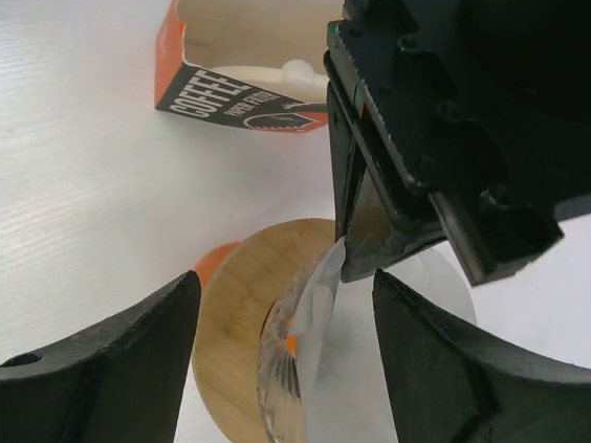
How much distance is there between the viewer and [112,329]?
0.296ft

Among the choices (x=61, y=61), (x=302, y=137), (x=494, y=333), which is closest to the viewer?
(x=61, y=61)

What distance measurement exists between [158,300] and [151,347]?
1.8 centimetres

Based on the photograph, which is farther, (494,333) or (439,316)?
(494,333)

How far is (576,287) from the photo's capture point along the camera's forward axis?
0.520 meters

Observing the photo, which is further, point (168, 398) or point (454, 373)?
point (168, 398)

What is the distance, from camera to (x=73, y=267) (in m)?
0.280

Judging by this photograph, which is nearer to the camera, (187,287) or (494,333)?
(187,287)

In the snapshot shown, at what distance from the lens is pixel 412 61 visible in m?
0.090

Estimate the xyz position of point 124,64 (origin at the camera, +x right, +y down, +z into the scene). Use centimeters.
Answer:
(-12.3, -11.3, 29.4)

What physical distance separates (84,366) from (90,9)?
297 mm

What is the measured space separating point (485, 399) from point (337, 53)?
0.270ft

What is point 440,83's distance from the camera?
0.087m

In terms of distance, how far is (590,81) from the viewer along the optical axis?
0.235 ft

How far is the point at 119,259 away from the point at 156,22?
0.176m

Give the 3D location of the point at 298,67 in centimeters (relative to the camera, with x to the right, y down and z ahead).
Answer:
(0.1, -8.6, 23.0)

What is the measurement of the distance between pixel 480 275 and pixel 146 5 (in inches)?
12.48

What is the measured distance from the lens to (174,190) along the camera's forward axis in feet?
1.015

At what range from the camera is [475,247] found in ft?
0.236

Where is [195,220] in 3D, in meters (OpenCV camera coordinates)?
(-0.077, -0.001, 0.316)

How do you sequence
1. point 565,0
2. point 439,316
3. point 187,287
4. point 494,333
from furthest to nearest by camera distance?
point 494,333
point 187,287
point 439,316
point 565,0

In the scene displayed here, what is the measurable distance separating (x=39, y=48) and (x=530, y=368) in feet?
1.065

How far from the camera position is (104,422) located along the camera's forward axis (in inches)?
2.82
